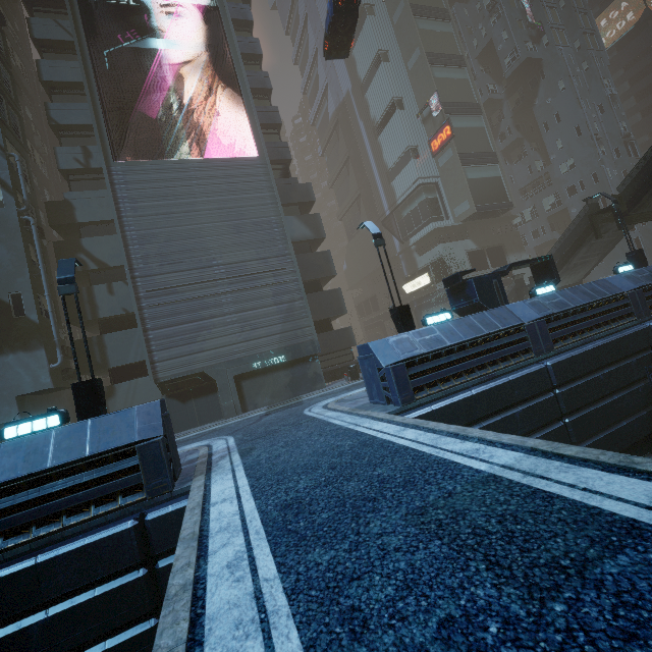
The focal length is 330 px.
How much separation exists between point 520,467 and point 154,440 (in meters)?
6.97

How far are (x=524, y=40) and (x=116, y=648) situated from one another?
196 feet

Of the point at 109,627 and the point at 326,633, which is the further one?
the point at 109,627

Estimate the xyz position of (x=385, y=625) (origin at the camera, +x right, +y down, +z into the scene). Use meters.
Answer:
(0.43, 2.16, 2.35)

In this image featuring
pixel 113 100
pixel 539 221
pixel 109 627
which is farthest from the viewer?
pixel 539 221

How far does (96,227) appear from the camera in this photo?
2036 cm

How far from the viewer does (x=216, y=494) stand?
619cm

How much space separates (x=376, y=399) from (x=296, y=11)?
230ft

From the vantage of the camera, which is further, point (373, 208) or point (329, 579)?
point (373, 208)

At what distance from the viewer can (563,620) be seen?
2.03 metres

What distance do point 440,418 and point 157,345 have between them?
14.6 m

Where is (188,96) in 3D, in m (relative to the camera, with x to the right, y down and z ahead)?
(-15.53, -26.03, 36.94)

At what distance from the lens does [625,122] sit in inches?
1610

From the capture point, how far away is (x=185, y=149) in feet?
127

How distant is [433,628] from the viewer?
2225 millimetres

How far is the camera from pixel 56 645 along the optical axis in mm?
5797

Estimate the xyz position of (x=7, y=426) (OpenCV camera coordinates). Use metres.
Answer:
(-7.52, 2.37, 7.70)

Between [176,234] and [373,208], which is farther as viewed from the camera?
[373,208]

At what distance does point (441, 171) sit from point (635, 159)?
1006 inches

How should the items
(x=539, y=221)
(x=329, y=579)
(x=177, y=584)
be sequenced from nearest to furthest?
1. (x=329, y=579)
2. (x=177, y=584)
3. (x=539, y=221)

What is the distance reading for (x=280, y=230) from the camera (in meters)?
20.5

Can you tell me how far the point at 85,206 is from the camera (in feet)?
65.3

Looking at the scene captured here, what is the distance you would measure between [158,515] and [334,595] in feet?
17.7
